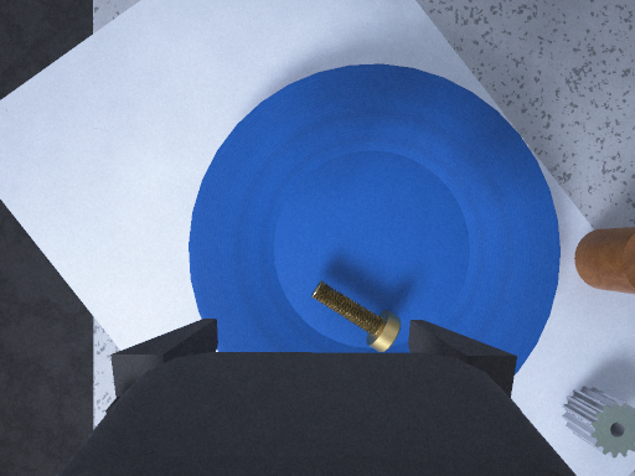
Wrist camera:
Judging by the wrist camera, the tool tip reaches alignment with the cylinder at (608, 259) by moving up.
The lateral move that lines the hand up with the gear at (600, 420) is 16 cm right.
For alignment with the bolt at (361, 316), the direction of travel is right.
